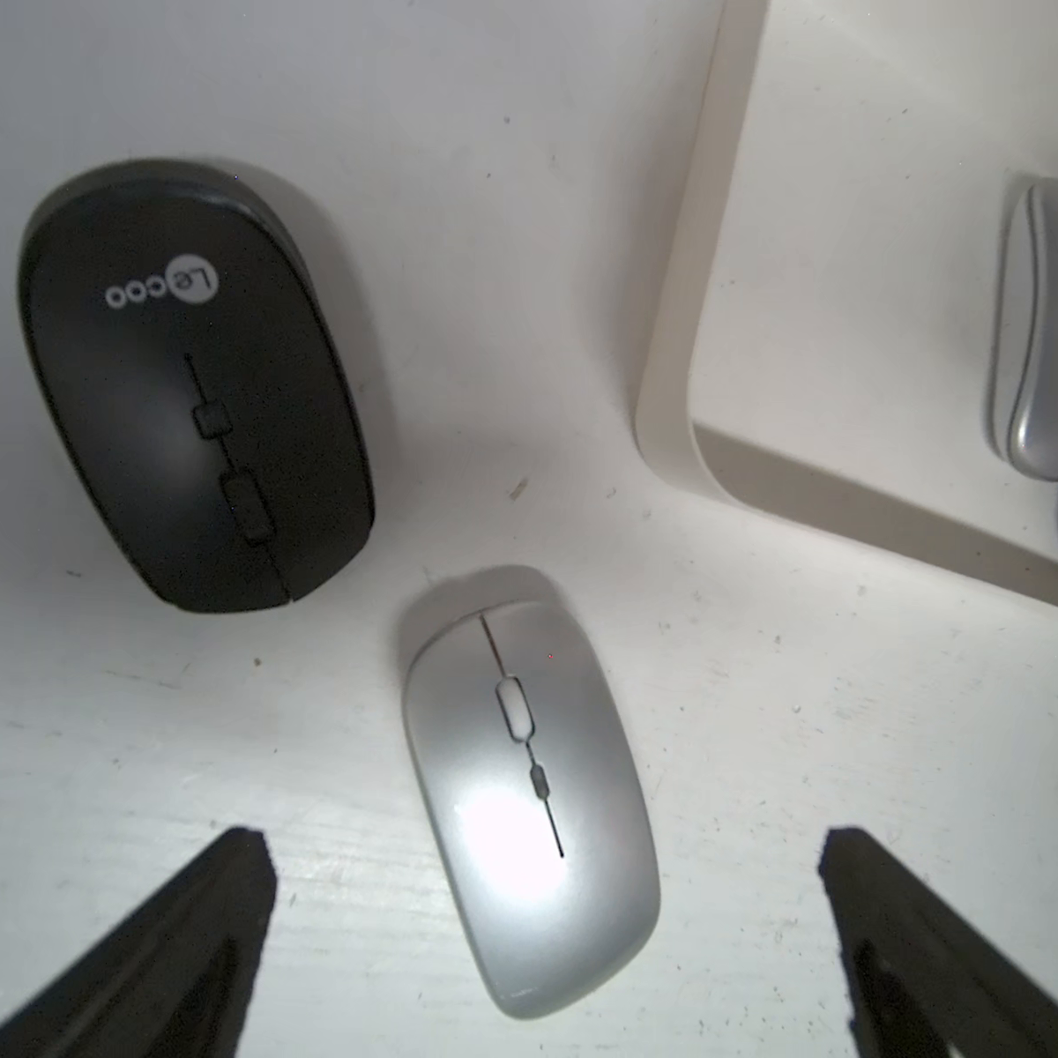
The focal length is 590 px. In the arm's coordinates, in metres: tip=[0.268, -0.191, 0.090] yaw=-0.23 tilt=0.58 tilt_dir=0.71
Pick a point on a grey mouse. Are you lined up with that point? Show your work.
Grey mouse: pixel (516, 736)
Spot straight below the gripper: (464, 726)
Error right in the picture ≈ 0.013 m
Error up in the picture ≈ -0.003 m
Picture right, in the arm's axes = (cos(yaw), sin(yaw)) = (cos(-0.23), sin(-0.23)) = (0.974, -0.228)
Picture up, in the arm's axes = (-sin(yaw), cos(yaw)) = (0.228, 0.974)
Move = error right × picture right + error up × picture up = 0.013 × (0.974, -0.228) + (-0.003) × (0.228, 0.974) = (0.012, -0.006) m
Goal = tip + move = (0.268, -0.191) + (0.012, -0.006) = (0.280, -0.197) m
Distance to move = √(0.012² + (-0.006)²) = 0.013 m
Lined up (within 0.02 m)? 0.013 < 0.02, so yes
